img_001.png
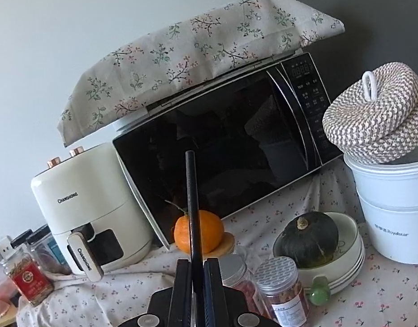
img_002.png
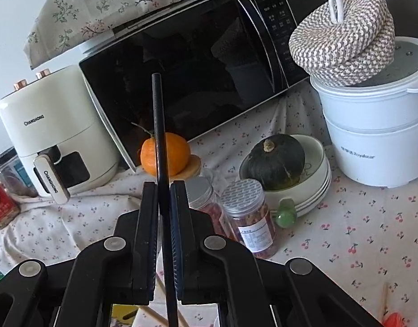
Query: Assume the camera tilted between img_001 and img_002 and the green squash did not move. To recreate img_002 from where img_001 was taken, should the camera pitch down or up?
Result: down
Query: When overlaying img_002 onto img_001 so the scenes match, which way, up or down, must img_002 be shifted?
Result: down
